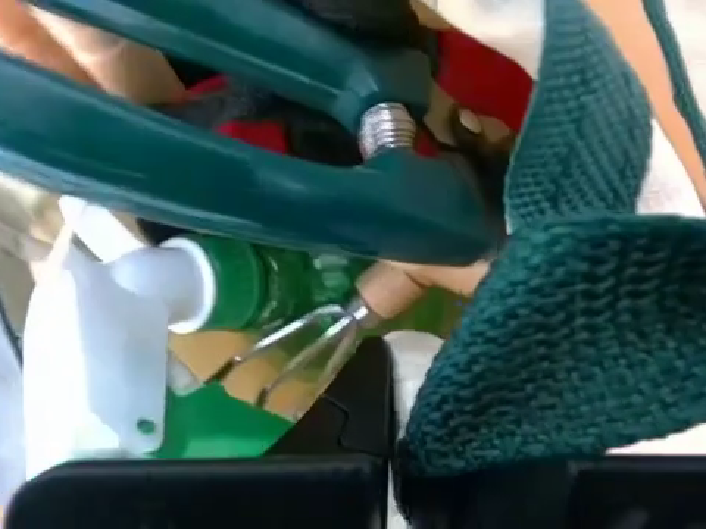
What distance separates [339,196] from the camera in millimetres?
117

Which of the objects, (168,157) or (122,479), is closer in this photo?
(122,479)

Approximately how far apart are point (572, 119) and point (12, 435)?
3.912 meters

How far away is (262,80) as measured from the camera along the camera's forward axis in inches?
5.24

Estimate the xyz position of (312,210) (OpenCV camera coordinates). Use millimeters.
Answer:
(-10, -13, 115)

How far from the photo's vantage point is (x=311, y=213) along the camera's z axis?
11.5 cm

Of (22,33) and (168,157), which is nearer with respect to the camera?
(168,157)

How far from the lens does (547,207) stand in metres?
0.108

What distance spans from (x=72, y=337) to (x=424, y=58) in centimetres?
14.0

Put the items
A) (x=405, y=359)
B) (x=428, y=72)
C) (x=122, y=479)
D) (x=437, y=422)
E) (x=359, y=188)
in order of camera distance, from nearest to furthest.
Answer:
(x=122, y=479) < (x=437, y=422) < (x=405, y=359) < (x=359, y=188) < (x=428, y=72)

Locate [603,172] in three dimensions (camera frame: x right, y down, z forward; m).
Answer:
(0.057, -0.021, 0.110)

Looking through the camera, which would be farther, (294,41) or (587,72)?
(294,41)

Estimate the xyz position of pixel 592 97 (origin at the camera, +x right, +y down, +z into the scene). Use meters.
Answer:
(0.053, -0.037, 0.108)

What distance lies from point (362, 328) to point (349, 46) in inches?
4.25

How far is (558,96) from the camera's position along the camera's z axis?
0.106 meters

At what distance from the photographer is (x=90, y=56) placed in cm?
13.2

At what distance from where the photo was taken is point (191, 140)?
4.09 inches

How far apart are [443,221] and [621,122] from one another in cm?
4.7

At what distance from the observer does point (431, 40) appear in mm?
154

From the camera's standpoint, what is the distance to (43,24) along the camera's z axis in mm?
129

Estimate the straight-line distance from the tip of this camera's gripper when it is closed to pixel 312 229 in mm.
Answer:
34

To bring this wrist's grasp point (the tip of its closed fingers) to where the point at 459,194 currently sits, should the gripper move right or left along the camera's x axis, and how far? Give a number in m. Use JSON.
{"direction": "right", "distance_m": 0.025}

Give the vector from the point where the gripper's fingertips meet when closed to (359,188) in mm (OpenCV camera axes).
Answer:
(-5, -39, 10)

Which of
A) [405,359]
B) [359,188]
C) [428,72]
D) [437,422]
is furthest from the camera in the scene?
[428,72]

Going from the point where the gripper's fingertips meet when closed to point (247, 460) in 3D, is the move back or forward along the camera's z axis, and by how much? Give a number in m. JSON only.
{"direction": "back", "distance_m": 0.074}
